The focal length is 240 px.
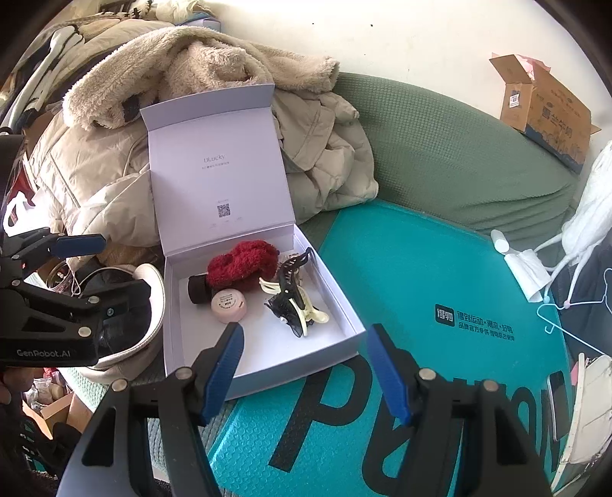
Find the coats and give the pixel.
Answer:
[96, 180]

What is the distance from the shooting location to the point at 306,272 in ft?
1.241

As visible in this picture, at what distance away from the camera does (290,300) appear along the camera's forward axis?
11.30 inches

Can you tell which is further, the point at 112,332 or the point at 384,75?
the point at 384,75

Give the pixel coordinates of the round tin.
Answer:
(228, 305)

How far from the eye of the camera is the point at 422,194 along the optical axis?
0.564 metres

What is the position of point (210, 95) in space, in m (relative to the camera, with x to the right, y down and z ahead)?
(-0.148, -0.268, 0.278)

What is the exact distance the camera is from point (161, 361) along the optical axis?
258mm

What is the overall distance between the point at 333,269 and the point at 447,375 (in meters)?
0.252

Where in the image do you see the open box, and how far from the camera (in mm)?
[344,325], 288 mm

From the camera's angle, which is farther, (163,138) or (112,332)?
(163,138)

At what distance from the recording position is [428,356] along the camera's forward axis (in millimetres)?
279

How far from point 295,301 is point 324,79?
0.464m

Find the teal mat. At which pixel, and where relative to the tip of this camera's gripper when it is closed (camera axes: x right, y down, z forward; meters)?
(402, 268), offset (0.178, -0.030, 0.274)

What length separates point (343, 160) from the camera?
1.518 feet

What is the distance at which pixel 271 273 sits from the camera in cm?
32.6

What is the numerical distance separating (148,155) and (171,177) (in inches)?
2.98

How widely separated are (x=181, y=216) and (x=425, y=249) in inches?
18.21

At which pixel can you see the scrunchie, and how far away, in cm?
(243, 264), 30.3 cm

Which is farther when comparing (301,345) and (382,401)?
(301,345)

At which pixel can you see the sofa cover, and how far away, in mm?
(459, 164), 466 mm

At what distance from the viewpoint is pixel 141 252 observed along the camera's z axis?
13.75 inches

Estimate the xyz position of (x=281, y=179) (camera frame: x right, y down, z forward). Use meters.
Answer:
(-0.038, -0.142, 0.371)
